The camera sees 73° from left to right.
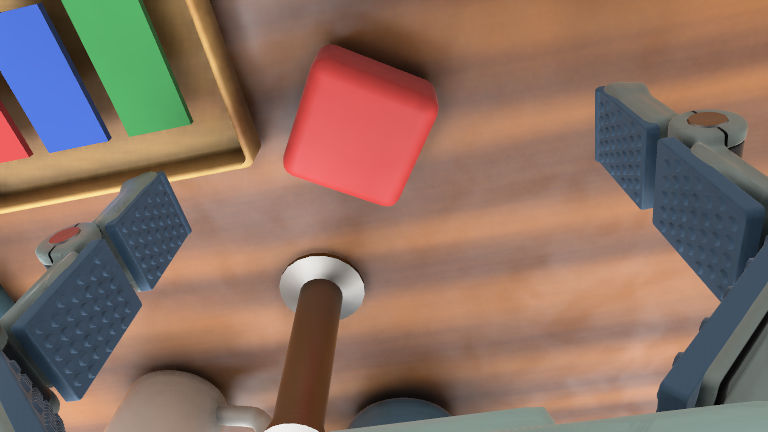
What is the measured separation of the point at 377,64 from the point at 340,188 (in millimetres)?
50

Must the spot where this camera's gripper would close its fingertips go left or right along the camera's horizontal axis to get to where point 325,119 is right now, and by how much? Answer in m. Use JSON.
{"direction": "left", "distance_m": 0.019}

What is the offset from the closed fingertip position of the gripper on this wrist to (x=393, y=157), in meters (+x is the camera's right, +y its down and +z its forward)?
(0.006, -0.005, 0.029)

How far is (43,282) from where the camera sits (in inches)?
4.86

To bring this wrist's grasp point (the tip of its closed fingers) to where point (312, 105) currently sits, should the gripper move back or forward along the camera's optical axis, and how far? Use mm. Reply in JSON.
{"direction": "forward", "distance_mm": 19}

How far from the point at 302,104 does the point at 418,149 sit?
4.7 cm

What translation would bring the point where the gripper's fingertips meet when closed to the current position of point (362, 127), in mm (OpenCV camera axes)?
(-6, -16, 23)

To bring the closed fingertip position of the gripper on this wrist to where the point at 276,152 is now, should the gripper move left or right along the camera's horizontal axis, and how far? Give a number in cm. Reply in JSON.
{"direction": "left", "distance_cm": 4.6}

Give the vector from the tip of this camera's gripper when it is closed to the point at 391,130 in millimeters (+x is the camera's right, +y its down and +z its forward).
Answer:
(5, -15, 23)

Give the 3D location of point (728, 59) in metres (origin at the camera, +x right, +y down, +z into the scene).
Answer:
(0.138, -0.063, 0.207)

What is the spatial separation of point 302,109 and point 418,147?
0.046 metres

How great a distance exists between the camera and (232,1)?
198 millimetres

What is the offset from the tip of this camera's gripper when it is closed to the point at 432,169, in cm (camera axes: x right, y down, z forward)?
(2.4, -0.4, 6.5)

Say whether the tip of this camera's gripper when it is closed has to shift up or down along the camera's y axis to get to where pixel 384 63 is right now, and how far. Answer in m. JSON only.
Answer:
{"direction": "up", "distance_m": 0.045}

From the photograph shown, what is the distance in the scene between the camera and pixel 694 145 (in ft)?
0.375

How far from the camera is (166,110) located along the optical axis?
198 mm

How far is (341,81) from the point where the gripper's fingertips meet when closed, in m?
0.036

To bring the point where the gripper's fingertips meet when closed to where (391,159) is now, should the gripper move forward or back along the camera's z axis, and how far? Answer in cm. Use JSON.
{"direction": "forward", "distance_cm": 2.9}

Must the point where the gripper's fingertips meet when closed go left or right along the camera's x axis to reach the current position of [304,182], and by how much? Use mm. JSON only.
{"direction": "left", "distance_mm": 34}

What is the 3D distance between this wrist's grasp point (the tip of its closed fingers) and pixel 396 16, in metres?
0.068
